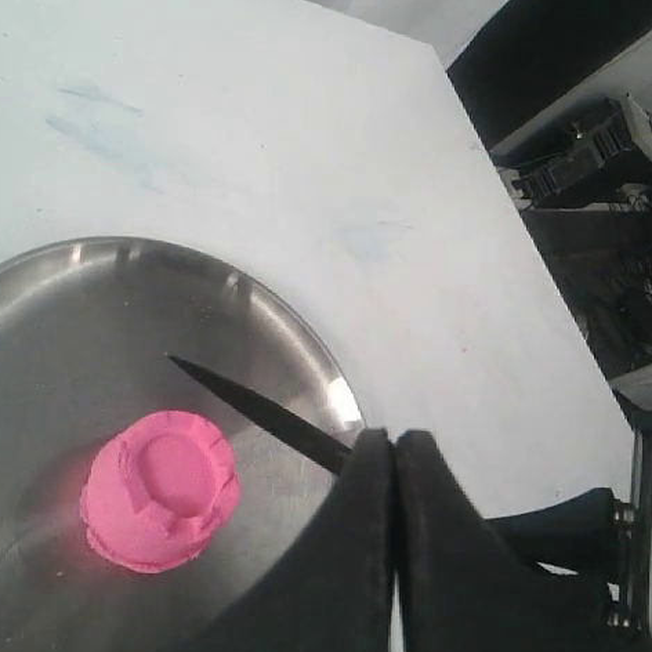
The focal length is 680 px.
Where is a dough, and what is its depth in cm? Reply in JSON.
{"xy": [162, 488], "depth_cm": 31.4}
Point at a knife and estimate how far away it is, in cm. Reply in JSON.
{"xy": [252, 405], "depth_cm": 39.9}
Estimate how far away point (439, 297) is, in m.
0.599
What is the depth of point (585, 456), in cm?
64.1
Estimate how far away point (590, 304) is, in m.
2.690
